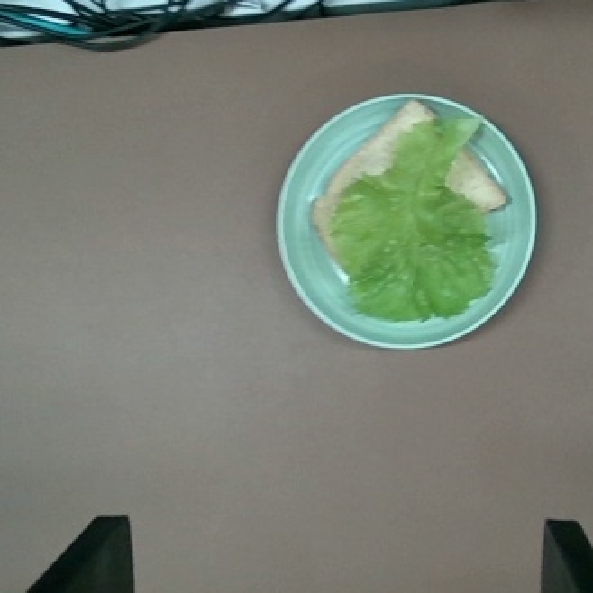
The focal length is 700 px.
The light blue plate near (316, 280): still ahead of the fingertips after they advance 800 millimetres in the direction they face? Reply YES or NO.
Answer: NO
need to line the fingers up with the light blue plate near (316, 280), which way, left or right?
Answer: That's left.
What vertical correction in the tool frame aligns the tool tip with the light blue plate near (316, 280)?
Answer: You'd move 42 millimetres up.
